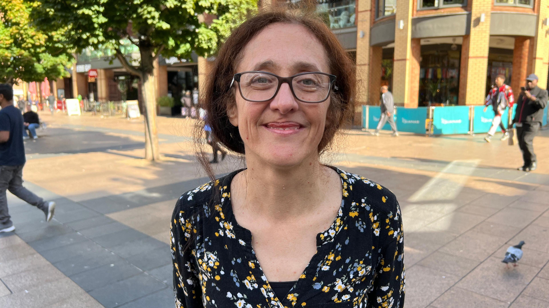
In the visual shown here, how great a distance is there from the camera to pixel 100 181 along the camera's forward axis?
8492 millimetres

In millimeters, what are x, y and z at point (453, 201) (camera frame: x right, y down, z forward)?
(2790, 745, 6543)

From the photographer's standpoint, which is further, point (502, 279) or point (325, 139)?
point (502, 279)

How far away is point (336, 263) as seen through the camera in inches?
57.6

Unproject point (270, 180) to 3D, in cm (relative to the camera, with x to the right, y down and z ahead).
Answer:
(-2, 10, 158)

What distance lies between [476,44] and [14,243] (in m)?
16.7

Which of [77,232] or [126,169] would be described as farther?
[126,169]

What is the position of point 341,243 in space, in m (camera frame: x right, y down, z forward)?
(0.24, 0.32, 1.51)

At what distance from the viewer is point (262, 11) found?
169 centimetres

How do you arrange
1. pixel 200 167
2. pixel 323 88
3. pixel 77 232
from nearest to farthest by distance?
pixel 323 88 → pixel 200 167 → pixel 77 232

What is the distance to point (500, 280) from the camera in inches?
155

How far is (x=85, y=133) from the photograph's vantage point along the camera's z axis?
1877cm

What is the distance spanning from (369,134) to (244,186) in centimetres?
1494

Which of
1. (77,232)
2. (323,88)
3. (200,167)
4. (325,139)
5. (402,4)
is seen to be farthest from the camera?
(402,4)

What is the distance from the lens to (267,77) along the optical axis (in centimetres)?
146

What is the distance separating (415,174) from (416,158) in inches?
79.0

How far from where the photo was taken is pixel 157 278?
4117 millimetres

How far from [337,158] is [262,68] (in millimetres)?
1207

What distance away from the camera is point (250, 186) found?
1679mm

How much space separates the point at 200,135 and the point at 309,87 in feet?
2.41

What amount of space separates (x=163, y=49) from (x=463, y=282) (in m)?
8.59

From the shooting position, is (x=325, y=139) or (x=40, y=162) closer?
(x=325, y=139)

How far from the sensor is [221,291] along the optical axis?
1483 millimetres
